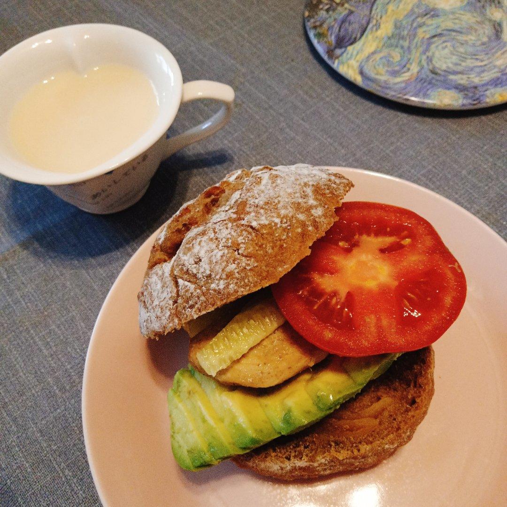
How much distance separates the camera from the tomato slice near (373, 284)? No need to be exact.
About 27 centimetres
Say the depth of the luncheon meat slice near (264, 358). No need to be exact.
About 27 centimetres
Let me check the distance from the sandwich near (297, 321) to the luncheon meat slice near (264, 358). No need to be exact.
About 2 centimetres
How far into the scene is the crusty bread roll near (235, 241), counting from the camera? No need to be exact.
About 26 centimetres
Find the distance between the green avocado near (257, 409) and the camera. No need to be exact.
About 27 centimetres
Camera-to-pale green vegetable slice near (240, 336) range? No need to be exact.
About 27 centimetres
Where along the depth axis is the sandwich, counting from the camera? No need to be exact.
About 26 centimetres
